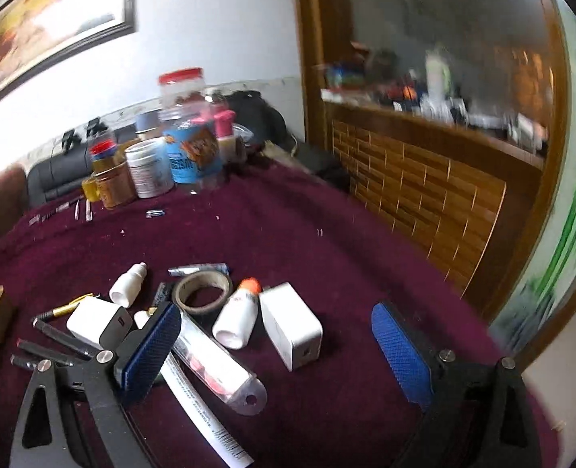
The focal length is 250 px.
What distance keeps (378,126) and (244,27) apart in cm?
120.5

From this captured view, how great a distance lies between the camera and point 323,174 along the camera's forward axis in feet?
3.71

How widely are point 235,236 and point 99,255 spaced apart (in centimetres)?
20.7

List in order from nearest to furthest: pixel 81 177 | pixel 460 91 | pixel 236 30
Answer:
1. pixel 460 91
2. pixel 81 177
3. pixel 236 30

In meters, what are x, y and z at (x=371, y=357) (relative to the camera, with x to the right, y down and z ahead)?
(0.063, 0.091, 0.161)

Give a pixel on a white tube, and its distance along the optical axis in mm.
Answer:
(203, 408), 116 mm

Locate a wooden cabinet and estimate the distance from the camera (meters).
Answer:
(428, 186), 0.727 meters

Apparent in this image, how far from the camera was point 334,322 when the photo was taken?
192 mm

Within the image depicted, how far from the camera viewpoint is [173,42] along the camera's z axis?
1.11 metres

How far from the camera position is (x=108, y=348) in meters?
0.15

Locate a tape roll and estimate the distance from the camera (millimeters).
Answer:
(203,289), 227 millimeters

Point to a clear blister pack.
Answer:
[219, 368]

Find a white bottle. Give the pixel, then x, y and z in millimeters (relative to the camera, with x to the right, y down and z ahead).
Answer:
[235,318], at (-38, 61, 169)

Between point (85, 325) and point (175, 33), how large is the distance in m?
1.75

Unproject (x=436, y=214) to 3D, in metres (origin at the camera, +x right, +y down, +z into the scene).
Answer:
(0.502, -0.066, 0.725)

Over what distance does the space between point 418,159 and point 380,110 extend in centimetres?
25.6

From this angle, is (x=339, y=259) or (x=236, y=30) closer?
(x=339, y=259)

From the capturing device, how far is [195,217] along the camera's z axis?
348mm

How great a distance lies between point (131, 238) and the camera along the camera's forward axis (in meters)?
0.31

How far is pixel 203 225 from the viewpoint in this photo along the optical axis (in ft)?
1.08

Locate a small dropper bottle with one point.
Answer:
(126, 284)

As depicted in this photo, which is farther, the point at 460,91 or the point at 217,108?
the point at 460,91

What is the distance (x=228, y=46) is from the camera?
49.90 inches
